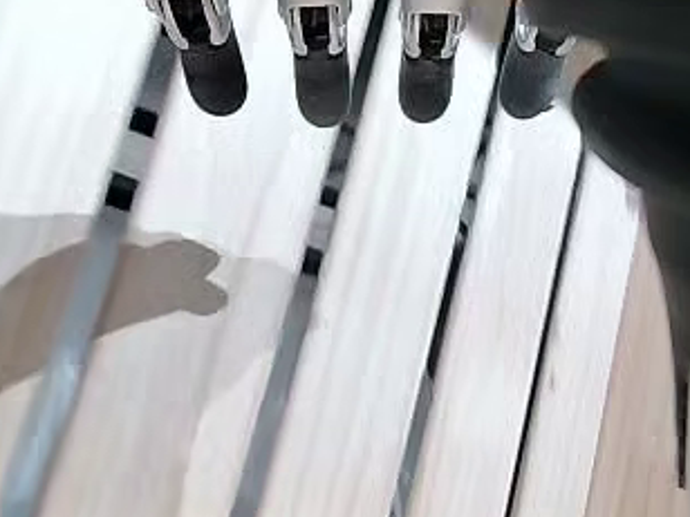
Quick one: depth of point column 435, row 139 in cm?

Depth: 28.0 cm.

Out of point column 424, row 468 and point column 639, row 323, which one is the farther away?

Point column 639, row 323 is the more distant one.

Using depth, how far is point column 81, row 448 from point column 453, row 280 in cm?

My estimate is 15.5 cm.

